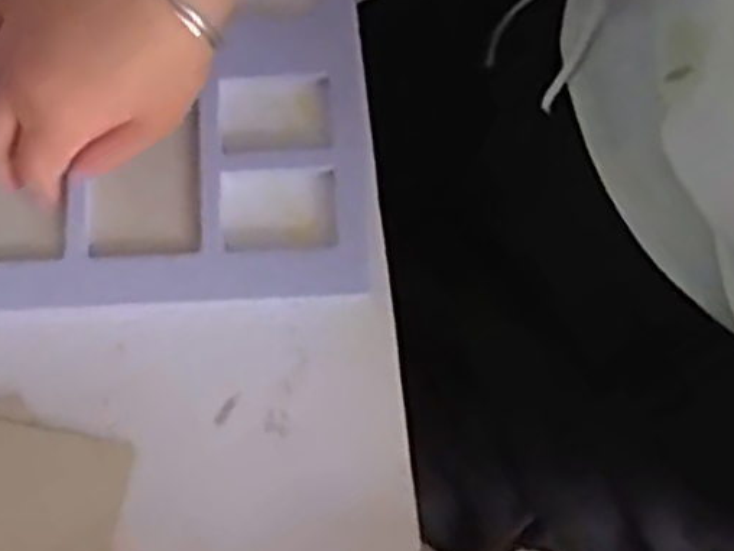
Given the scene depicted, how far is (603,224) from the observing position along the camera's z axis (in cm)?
53.1

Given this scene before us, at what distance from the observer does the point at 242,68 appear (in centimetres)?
50.0

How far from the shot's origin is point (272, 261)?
47.8 cm

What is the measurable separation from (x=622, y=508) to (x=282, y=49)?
0.28 metres

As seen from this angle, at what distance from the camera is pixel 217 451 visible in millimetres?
461

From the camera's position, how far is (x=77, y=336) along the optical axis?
463 millimetres

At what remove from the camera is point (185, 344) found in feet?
1.53

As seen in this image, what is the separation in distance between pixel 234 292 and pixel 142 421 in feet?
0.24

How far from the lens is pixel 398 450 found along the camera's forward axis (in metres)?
0.47

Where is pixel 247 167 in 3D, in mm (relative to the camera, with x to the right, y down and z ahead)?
(-59, -53, 491)

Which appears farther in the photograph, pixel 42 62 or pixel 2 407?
pixel 2 407

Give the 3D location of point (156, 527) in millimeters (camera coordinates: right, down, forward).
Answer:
(-95, 113, 450)

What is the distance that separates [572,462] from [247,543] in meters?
0.17

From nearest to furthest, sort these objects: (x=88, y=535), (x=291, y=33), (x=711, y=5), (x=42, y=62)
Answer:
1. (x=711, y=5)
2. (x=42, y=62)
3. (x=88, y=535)
4. (x=291, y=33)

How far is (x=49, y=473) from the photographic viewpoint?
44.6cm

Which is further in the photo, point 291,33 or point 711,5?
point 291,33

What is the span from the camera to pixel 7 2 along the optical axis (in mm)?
410

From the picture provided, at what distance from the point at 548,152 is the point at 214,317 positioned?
0.643 ft

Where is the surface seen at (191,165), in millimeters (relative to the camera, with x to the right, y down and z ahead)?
(-86, -54, 489)

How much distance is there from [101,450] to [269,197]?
143mm

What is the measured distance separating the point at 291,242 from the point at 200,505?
0.13m

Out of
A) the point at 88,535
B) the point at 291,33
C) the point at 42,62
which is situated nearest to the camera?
the point at 42,62

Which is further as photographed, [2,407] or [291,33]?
[291,33]
